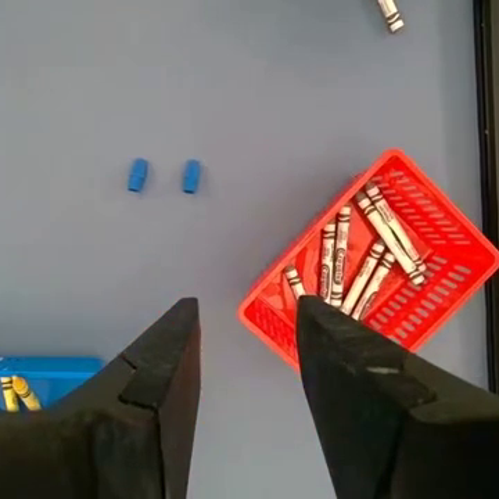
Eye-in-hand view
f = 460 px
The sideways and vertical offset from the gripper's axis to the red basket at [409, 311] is 14.2 centimeters to the right and 10.8 centimeters down.
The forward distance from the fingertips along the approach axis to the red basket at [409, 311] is 20.3 centimeters.
